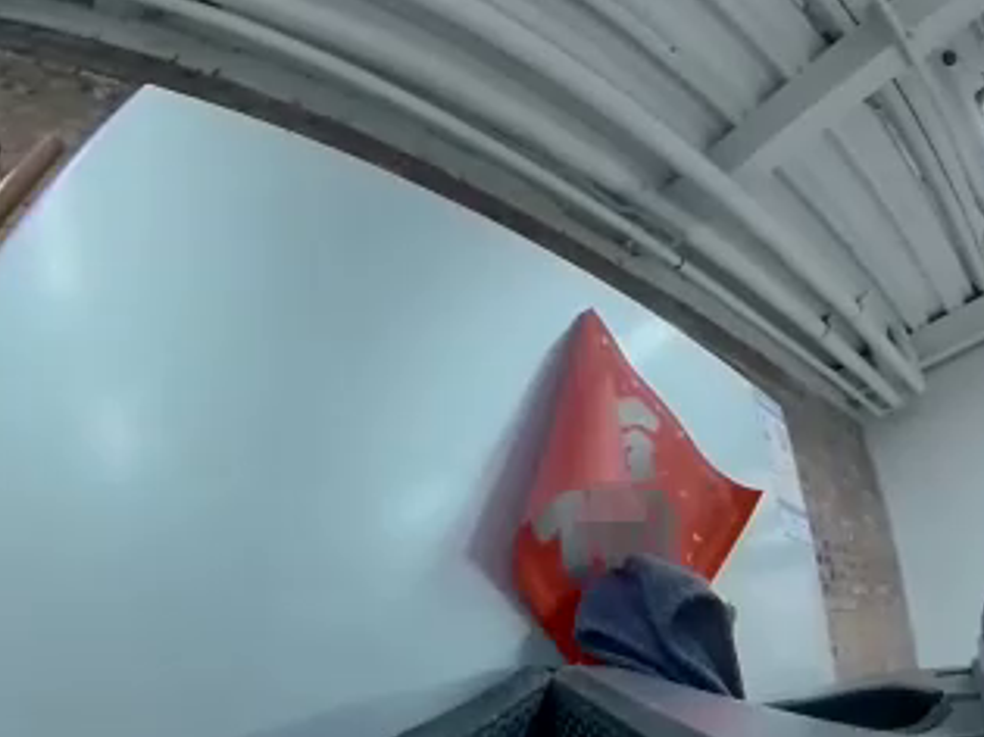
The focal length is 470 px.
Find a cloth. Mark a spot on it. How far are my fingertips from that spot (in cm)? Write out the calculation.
Where the fingertips would meet: at (572, 653), depth ≈ 11.0 cm
Cloth: at (657, 616), depth ≈ 13.8 cm
Forward = object depth - fingertip depth = 13.8 - 11.0 = 2.8 cm
Right of the fingertips ≈ 2.8 cm
Down from the fingertips ≈ 0.2 cm
Distance = √(forward² + right² + down²) = √(2.8² + 2.8² + 0.2²) = 4.0 cm
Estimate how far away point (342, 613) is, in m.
0.13
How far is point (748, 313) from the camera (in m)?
1.70
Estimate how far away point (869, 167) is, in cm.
148.3
